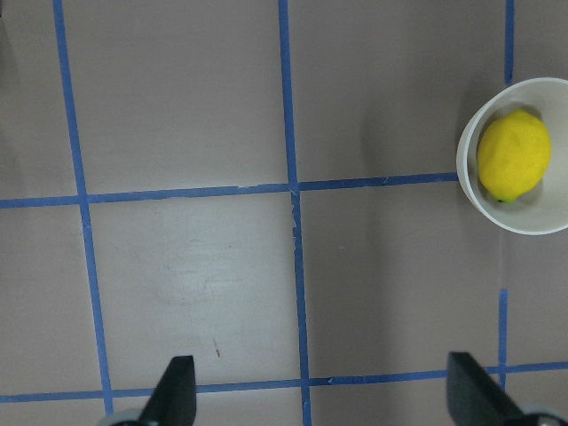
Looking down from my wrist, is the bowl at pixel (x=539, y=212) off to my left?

no

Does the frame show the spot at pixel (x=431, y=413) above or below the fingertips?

below

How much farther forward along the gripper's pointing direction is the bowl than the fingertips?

28.7 cm

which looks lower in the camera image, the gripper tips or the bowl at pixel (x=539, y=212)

the gripper tips

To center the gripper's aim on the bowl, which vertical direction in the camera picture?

up

